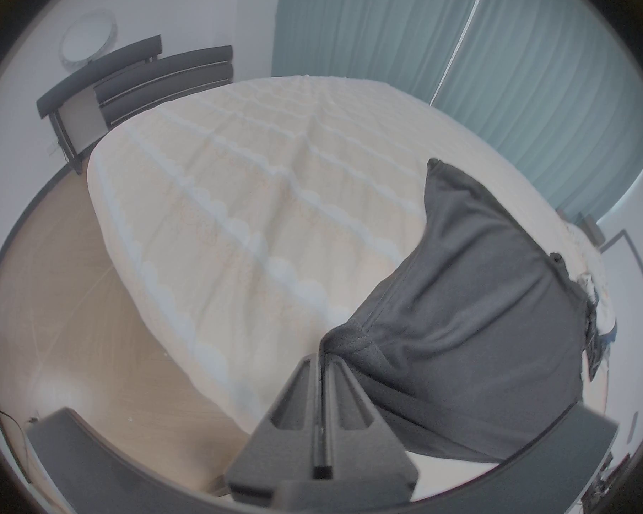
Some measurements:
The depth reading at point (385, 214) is 7 in.
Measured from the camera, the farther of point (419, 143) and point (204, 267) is point (419, 143).
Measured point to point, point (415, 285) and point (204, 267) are 6 in apart.
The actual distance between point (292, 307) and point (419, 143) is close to 16 in.
